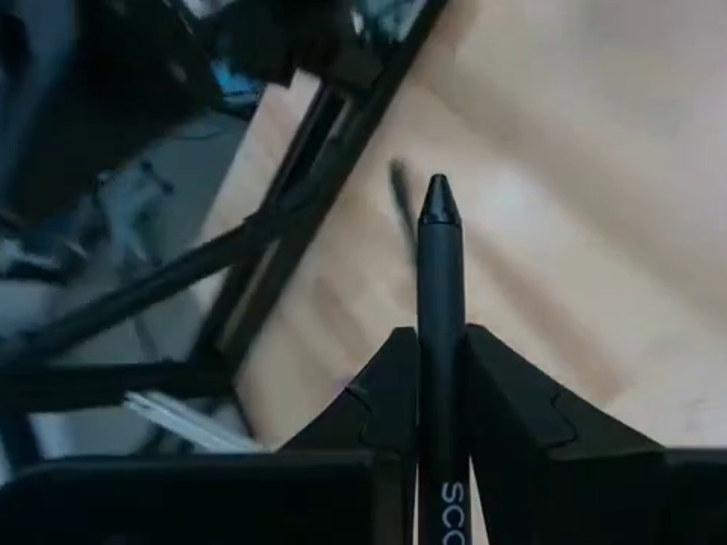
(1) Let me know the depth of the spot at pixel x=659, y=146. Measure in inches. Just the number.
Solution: 10.3
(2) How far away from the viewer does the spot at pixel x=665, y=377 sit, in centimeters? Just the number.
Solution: 25.0
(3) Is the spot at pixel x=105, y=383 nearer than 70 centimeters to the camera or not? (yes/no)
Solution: Yes.
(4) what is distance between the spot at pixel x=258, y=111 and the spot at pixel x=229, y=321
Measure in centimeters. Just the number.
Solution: 24.1
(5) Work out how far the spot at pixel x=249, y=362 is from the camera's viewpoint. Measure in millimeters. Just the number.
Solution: 552
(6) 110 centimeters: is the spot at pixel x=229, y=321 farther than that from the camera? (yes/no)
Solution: No.
